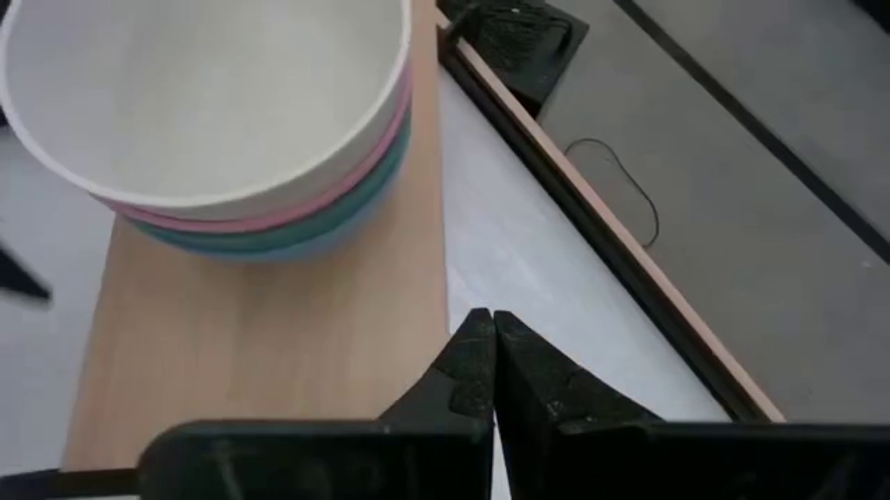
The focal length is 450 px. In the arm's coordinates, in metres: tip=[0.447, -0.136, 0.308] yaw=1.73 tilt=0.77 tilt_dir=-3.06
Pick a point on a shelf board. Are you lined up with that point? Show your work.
Shelf board: pixel (417, 320)
Spot straight below the gripper: (445, 393)
Offset right in the picture ~ -0.018 m
Offset up in the picture ~ 0.042 m
Picture right, in the arm's axes = (cos(yaw), sin(yaw)) = (cos(1.73), sin(1.73)) = (-0.159, 0.987)
Picture up, in the arm's axes = (-sin(yaw), cos(yaw)) = (-0.987, -0.159)
Move = offset right * picture right + offset up * picture up = -0.018 * (-0.159, 0.987) + 0.042 * (-0.987, -0.159) = (-0.039, -0.024) m
New position = tip + move = (0.447, -0.136) + (-0.039, -0.024) = (0.408, -0.160) m
Distance to move = sqrt((-0.039)**2 + (-0.024)**2) = 0.046 m
Lined up (within 0.02 m)? 0.046 >= 0.02, so no
